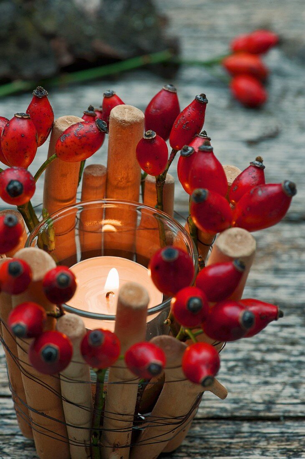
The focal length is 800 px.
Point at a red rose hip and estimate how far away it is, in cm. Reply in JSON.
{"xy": [263, 205], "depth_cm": 26.1}
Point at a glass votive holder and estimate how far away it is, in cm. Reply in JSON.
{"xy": [111, 255], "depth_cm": 34.6}
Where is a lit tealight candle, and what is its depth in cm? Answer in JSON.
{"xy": [107, 287], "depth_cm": 32.7}
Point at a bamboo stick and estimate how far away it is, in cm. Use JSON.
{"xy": [122, 179], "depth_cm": 32.5}
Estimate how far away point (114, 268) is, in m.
0.339
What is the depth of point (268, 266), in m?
0.425
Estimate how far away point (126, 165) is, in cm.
32.0
